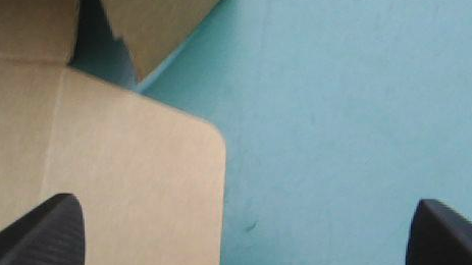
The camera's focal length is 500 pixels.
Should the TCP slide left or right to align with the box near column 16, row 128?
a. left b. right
a
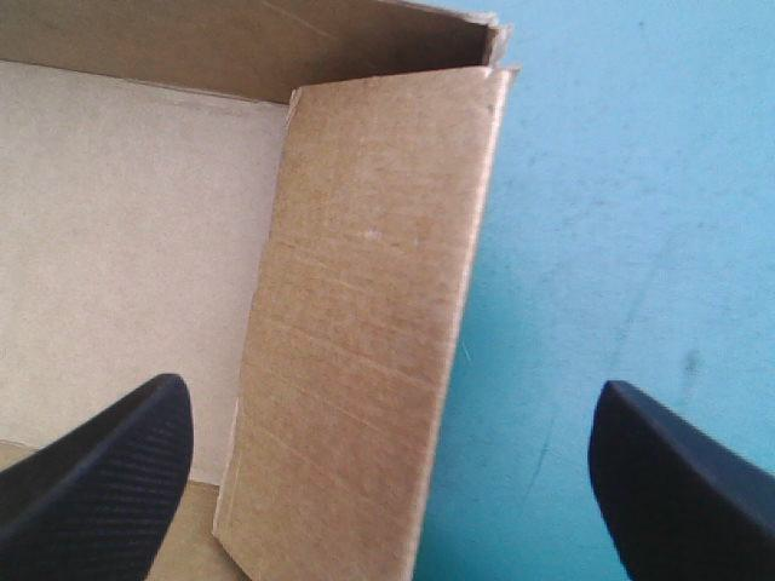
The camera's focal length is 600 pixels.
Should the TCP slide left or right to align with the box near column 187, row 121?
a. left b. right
a
